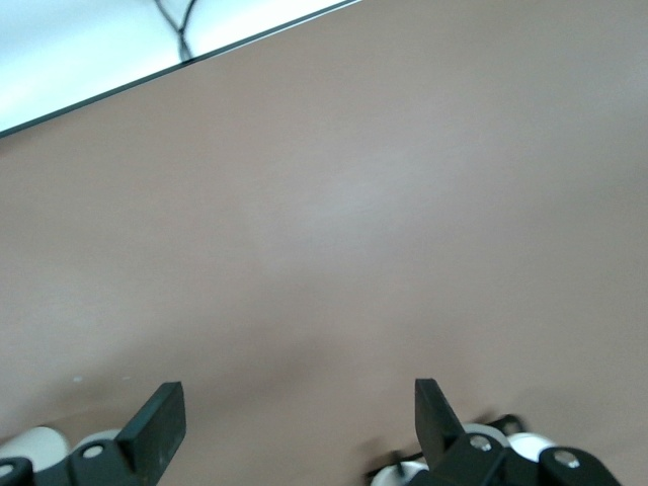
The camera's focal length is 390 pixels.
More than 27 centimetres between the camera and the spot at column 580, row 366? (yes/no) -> yes
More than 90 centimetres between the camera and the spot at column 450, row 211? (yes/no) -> no
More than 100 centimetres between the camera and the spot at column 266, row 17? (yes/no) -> no
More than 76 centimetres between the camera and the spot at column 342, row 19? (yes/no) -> no
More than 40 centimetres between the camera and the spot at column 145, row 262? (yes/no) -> yes
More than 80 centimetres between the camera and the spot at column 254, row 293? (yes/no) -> no
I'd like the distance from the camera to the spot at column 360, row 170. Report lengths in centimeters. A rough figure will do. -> ~57 centimetres
